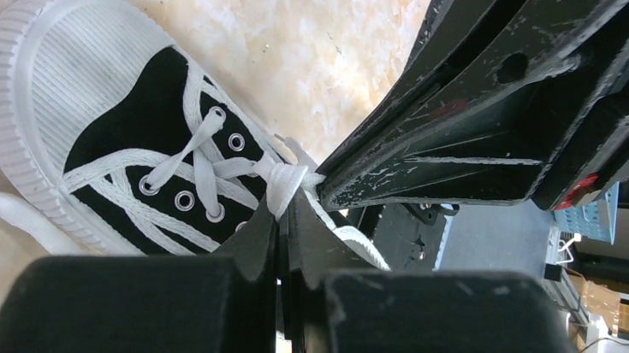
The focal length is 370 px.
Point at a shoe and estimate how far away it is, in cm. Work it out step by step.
Pixel: (129, 151)
Endpoints: (49, 220), (195, 62)
Apparent span = √((195 − 49)² + (220 − 62)²) = 215 px
Actual span ≈ 9.1 cm
Distance from the camera = focal length × actual span / apparent span = 370 × 9.1 / 215 = 15.7 cm
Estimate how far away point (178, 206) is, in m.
0.156
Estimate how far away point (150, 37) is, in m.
0.158
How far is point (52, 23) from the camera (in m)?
0.135
